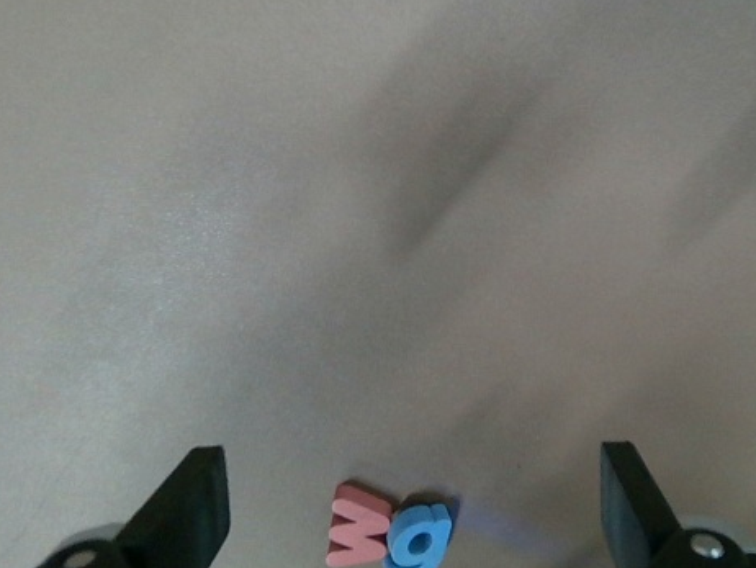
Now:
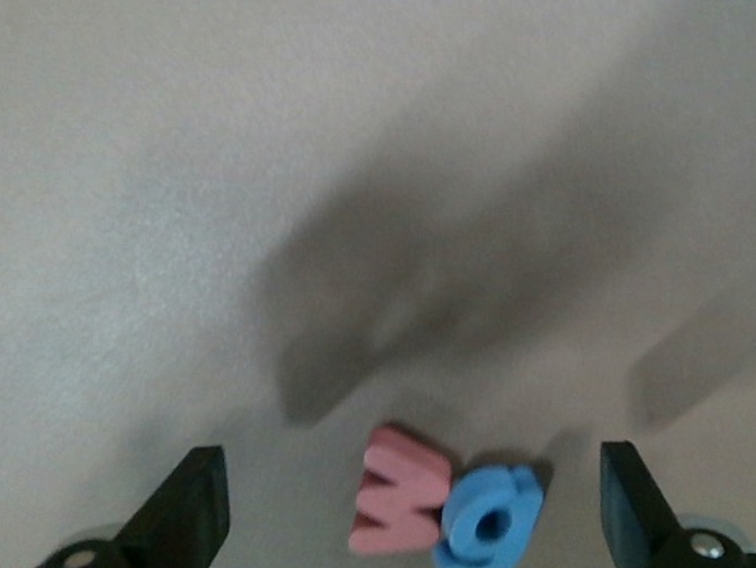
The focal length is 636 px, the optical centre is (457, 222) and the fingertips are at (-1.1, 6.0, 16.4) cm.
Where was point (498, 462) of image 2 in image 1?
[421, 502]
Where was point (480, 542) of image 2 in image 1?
[412, 554]
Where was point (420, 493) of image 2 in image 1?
[371, 526]
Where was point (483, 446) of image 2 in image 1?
[412, 490]
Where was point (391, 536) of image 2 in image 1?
[354, 554]
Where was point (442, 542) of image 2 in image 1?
[387, 556]
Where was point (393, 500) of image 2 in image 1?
[354, 531]
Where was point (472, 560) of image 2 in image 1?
[408, 565]
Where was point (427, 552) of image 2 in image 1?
[379, 562]
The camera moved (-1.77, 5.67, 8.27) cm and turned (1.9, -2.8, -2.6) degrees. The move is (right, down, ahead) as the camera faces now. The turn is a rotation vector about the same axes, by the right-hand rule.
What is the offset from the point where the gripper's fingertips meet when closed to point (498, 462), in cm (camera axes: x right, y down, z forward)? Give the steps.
Same point in image 1: (421, 502)
Lens distortion: small
Without the rotation = (421, 502) rotated by (-1.9, 2.8, 2.6) degrees = (438, 526)
Shift in y = 526 - 462 = 64 px
Pixels from centre = 526 - 222 = 304 px
Depth = (focal length * move down - pixels from centre * move ahead) / shift = (636 * 5.67 - 304 * 8.27) / 64 = (3606.12 - 2514.08) / 64 = 1092.04 / 64 = 17.1 cm
Right of the camera = (x - centre x) * depth / focal length = (498 - 457) * 17.1 / 636 = 1.1 cm
Down from the camera = (y - centre y) * depth / focal length = (462 - 222) * 17.1 / 636 = 6.5 cm
From the fingertips = (right, down, depth) - fingertips = (1.1, 6.5, 17.1) - (-1.1, 6.0, 16.4) = (2.2, 0.5, 0.7) cm
Between the fingers? maybe
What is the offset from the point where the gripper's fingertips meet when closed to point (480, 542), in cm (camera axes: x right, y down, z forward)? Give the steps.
Same point in image 1: (412, 554)
Lens distortion: small
Without the rotation = (412, 554) rotated by (-1.9, 2.8, 2.6) degrees = (427, 579)
Shift in x = 427 - 480 = -53 px
Pixels from centre = 427 - 457 = -30 px
Depth = (focal length * move right - pixels from centre * move ahead) / shift = (636 * (-1.77) - (-30) * 8.27) / (-53) = (-1125.72 - (-248.1)) / (-53) = -877.62 / (-53) = 16.6 cm
Right of the camera = (x - centre x) * depth / focal length = (480 - 457) * 16.6 / 636 = 0.6 cm
Down from the camera = (y - centre y) * depth / focal length = (542 - 222) * 16.6 / 636 = 8.4 cm
From the fingertips = (right, down, depth) - fingertips = (0.6, 8.4, 16.6) - (-1.1, 6.0, 16.4) = (1.7, 2.4, 0.2) cm
Between the fingers? no
